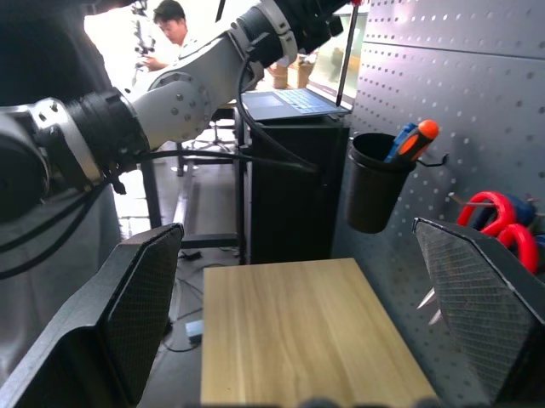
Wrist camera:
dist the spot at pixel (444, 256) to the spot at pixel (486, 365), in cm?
2.7 centimetres
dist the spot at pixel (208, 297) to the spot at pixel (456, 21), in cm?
49.9 centimetres
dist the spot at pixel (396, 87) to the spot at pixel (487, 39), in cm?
17.4 centimetres
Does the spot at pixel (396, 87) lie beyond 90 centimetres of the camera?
no
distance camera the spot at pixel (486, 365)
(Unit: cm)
7.1 centimetres
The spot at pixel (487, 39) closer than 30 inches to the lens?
yes
